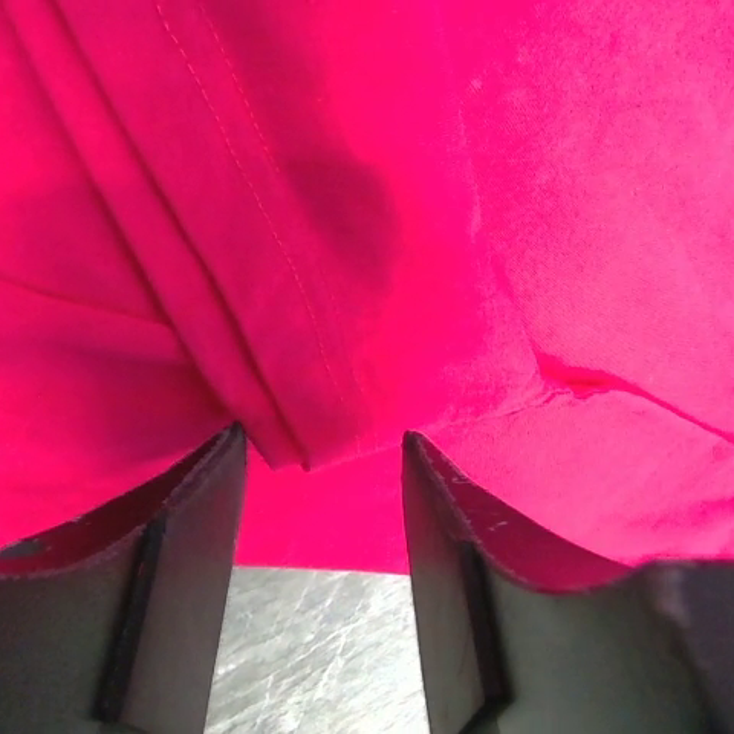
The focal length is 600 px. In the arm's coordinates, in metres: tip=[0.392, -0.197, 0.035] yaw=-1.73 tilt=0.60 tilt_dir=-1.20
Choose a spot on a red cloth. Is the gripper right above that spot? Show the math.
Red cloth: at (523, 233)
Where the gripper would land: (308, 424)
Offset right in the picture ~ 0.077 m
Offset up in the picture ~ 0.034 m
Picture right, in the arm's axes = (cos(yaw), sin(yaw)) = (cos(-1.73), sin(-1.73)) = (-0.159, -0.987)
Picture up, in the arm's axes = (-sin(yaw), cos(yaw)) = (0.987, -0.159)
Move = offset right * picture right + offset up * picture up = 0.077 * (-0.159, -0.987) + 0.034 * (0.987, -0.159) = (0.021, -0.081) m
Target = tip + move = (0.392, -0.197) + (0.021, -0.081) = (0.413, -0.278) m
Distance to move = sqrt(0.021**2 + (-0.081)**2) = 0.084 m
Lined up (within 0.02 m)? 0.084 >= 0.02, so no
